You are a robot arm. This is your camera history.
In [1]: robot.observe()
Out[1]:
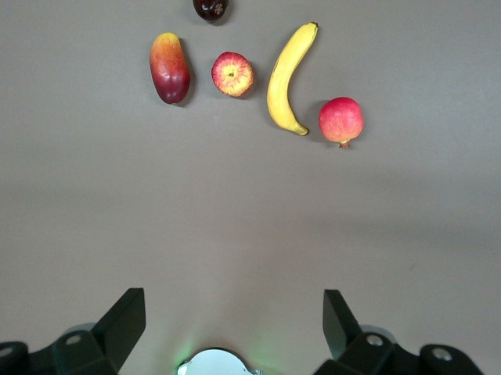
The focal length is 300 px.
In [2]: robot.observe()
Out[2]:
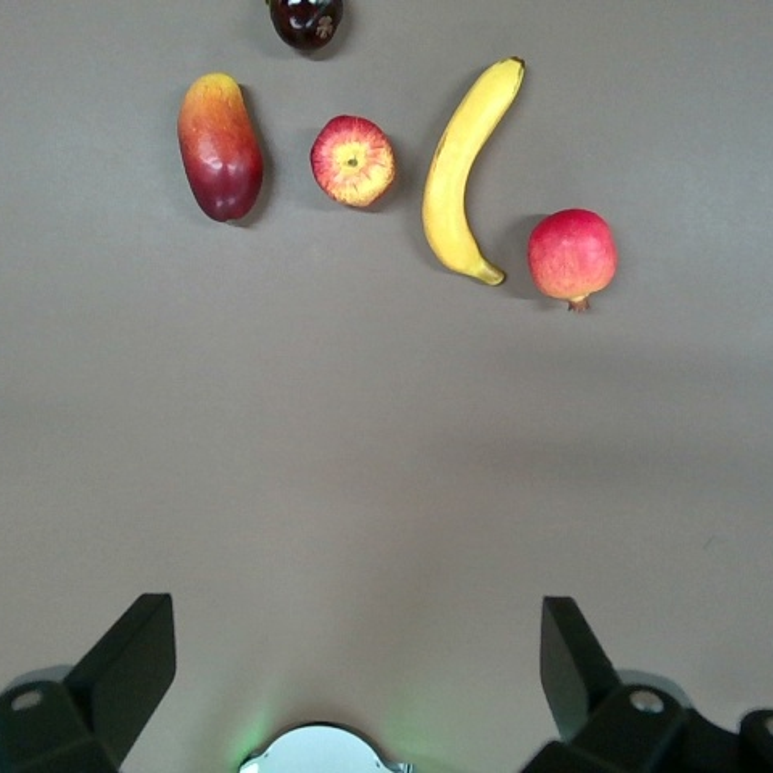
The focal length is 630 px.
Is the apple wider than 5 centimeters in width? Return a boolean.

True

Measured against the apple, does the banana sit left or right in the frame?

Right.

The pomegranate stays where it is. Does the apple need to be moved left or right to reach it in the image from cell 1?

Right.

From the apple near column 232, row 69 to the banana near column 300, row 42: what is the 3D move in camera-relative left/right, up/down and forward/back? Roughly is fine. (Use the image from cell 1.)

12 centimeters right; 5 centimeters up; 1 centimeter forward.

